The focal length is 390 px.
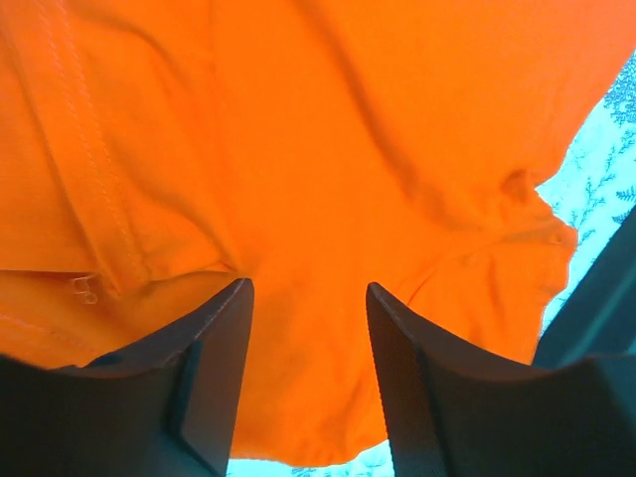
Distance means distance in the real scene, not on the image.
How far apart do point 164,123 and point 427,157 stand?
0.139 metres

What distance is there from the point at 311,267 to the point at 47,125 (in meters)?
0.133

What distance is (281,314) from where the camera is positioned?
210 millimetres

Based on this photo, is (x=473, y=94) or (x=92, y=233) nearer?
(x=92, y=233)

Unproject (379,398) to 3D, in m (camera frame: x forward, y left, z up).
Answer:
(0.246, -0.044, -0.100)

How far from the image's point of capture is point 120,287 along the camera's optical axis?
0.571 feet

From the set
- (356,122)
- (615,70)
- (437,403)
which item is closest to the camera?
(437,403)

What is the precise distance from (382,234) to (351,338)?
6.4 cm

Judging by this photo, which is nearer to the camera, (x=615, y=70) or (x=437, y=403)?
(x=437, y=403)

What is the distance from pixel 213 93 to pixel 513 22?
181 millimetres

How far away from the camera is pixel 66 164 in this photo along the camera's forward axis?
0.152 m

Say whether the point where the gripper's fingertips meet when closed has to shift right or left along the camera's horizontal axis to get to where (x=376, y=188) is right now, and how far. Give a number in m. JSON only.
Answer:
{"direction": "right", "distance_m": 0.038}

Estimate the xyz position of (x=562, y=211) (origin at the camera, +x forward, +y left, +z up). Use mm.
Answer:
(285, -186, 23)

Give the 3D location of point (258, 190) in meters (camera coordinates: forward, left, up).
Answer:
(0.189, 0.025, 0.025)

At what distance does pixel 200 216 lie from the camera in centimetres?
17.2

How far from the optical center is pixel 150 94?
0.503ft

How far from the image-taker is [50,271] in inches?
6.38

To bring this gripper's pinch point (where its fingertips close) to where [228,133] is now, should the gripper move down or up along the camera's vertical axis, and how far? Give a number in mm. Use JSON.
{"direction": "up", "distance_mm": 67}

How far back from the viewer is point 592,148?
28.1 cm

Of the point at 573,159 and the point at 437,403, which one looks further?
the point at 573,159

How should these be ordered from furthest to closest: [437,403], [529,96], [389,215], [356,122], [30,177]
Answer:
[529,96] → [389,215] → [356,122] → [30,177] → [437,403]

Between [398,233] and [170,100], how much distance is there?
0.456 ft

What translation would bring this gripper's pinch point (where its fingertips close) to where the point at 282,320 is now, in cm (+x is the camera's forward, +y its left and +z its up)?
(6.2, 1.4, -2.4)

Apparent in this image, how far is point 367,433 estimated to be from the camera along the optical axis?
0.807 ft

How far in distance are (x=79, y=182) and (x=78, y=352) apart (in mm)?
76

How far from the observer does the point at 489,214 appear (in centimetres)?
23.3

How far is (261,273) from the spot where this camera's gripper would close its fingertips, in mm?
56
